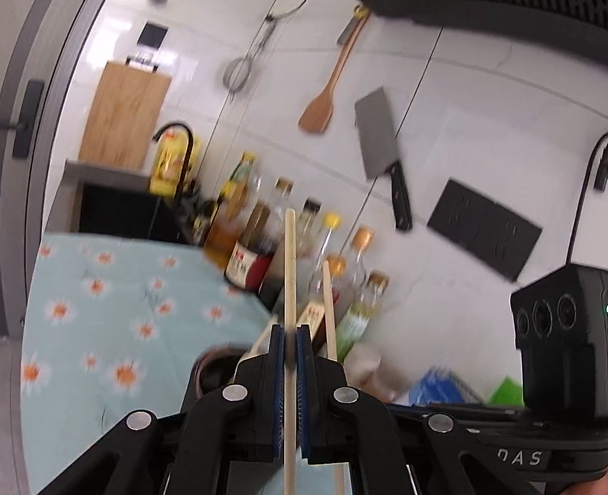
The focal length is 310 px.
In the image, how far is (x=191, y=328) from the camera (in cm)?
48.2

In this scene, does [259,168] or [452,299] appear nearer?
[452,299]

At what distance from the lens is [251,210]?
696 millimetres

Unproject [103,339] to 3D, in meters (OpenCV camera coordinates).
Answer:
(-0.291, 0.132, 0.363)

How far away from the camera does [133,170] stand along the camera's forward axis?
0.979 meters

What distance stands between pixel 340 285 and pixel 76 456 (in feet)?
1.509

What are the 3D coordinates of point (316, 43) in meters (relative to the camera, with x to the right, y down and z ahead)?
(0.039, -0.572, 0.725)

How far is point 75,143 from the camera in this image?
80.7 centimetres

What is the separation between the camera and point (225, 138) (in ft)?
3.346

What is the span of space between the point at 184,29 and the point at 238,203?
0.734m

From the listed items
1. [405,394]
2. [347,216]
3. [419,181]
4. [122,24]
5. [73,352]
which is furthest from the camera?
[122,24]

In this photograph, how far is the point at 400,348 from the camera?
48.3cm

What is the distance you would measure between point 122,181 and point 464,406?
1141 mm

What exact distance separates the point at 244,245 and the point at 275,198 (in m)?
0.121

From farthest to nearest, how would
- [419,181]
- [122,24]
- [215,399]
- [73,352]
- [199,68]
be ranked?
[199,68]
[122,24]
[419,181]
[73,352]
[215,399]

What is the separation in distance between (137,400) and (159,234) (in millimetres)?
791

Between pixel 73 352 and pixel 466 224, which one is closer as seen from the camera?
pixel 73 352

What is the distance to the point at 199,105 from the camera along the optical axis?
1020 millimetres

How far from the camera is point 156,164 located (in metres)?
1.005

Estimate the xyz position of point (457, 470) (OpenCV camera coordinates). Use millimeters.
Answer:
(35, 48, 48)

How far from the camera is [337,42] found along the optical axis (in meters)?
0.621

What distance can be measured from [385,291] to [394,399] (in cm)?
18.8

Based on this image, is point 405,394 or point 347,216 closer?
point 405,394
